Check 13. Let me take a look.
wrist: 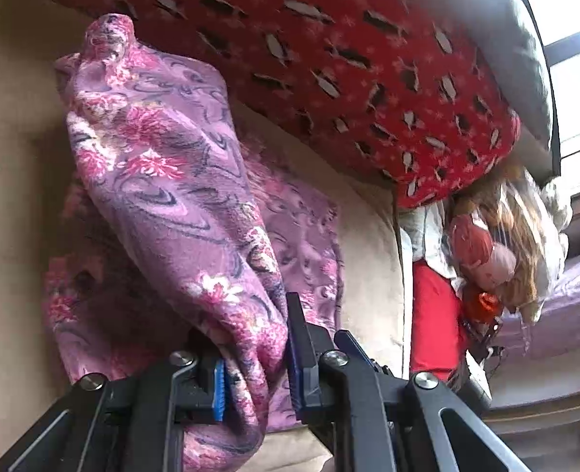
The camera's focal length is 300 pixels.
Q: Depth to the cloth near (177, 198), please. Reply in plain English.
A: Close to 98mm.
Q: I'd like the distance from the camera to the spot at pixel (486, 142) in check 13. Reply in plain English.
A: Around 399mm.
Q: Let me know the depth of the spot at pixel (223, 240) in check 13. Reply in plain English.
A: The spot at pixel (223, 240) in check 13 sits about 101mm away.
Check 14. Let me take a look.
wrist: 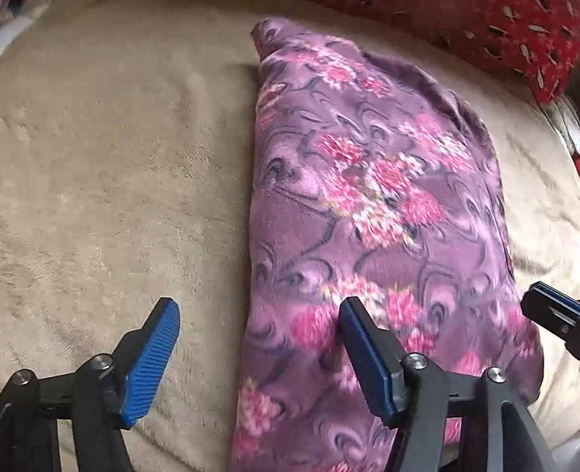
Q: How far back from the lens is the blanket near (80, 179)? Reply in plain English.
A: About 144mm from the camera.
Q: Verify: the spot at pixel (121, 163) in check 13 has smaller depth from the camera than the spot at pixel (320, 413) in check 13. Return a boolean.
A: False
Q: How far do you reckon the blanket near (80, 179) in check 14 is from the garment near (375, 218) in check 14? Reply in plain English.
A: My estimate is 165mm.
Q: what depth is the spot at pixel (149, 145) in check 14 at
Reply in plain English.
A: It's roughly 164mm from the lens.
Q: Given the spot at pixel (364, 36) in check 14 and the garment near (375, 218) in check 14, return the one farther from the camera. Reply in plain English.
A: That would be the spot at pixel (364, 36) in check 14.
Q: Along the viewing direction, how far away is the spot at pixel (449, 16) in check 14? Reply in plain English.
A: Estimated at 317mm.
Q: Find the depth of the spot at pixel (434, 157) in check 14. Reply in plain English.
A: 157mm, roughly.
